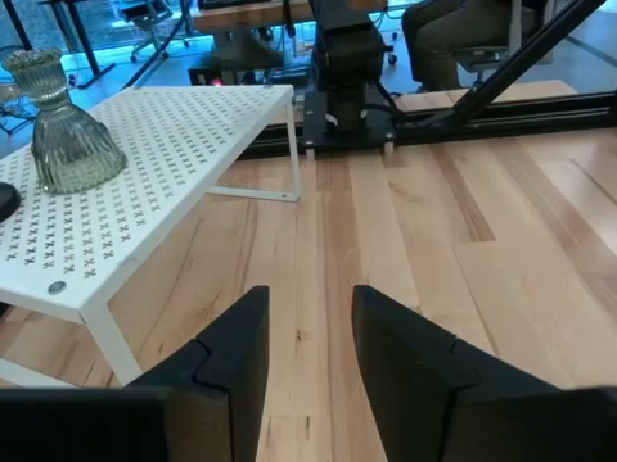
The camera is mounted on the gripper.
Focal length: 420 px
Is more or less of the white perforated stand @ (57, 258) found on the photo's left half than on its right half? More
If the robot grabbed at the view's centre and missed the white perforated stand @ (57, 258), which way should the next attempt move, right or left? Left
